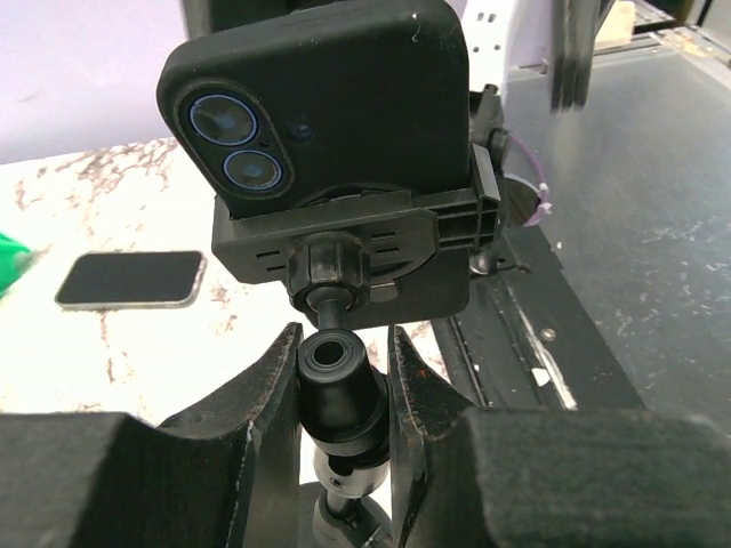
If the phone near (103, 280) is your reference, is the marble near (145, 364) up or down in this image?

down

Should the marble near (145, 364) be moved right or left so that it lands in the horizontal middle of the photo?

right

